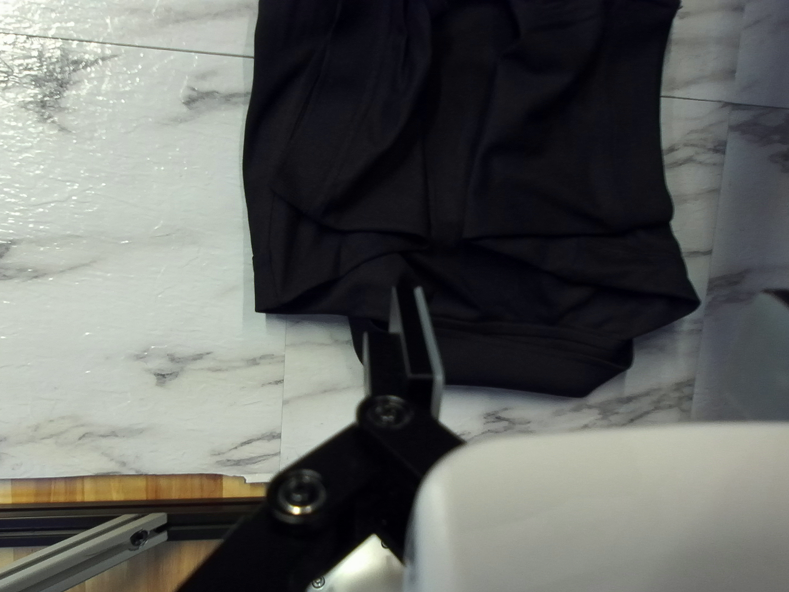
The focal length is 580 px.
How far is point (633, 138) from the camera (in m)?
0.385
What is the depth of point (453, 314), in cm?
38.5
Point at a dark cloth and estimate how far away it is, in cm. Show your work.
Location: (455, 173)
Endpoints: (246, 198), (670, 198)
Span in the image = 670 - 246 = 424 px
True span ≈ 27.8 cm
Depth = focal length · true span / span in the image = 580 · 27.8 / 424 = 38.0 cm
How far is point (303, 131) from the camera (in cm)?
35.6
